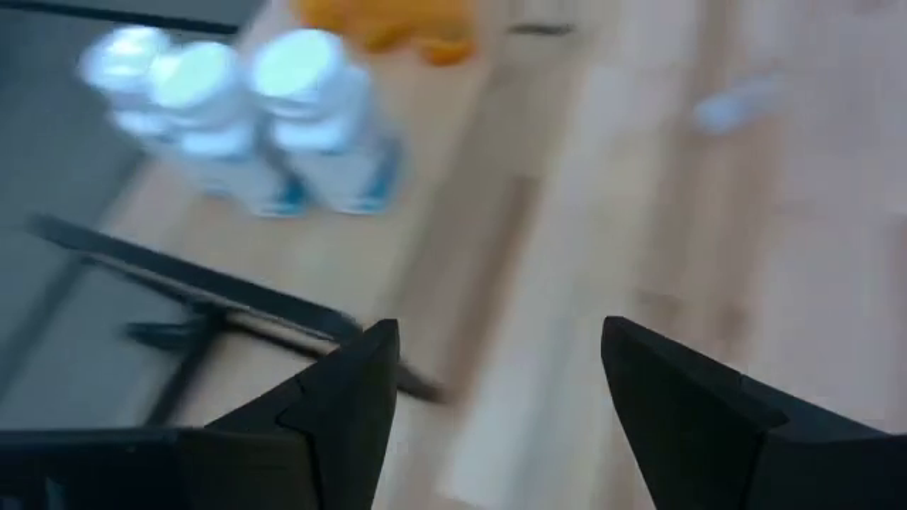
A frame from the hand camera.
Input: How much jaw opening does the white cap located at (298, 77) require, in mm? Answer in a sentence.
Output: The real width of the white cap located at (298, 77) is roughly 39 millimetres.
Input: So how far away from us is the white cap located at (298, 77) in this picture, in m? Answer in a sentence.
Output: In this image, the depth of the white cap located at (298, 77) is roughly 0.182 metres.
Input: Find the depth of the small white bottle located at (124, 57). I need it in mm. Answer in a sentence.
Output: The small white bottle located at (124, 57) lies at roughly 207 millimetres from the camera.
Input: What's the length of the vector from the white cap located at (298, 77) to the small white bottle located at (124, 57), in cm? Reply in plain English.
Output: Straight-line distance, the white cap located at (298, 77) to the small white bottle located at (124, 57): 9.4 centimetres.
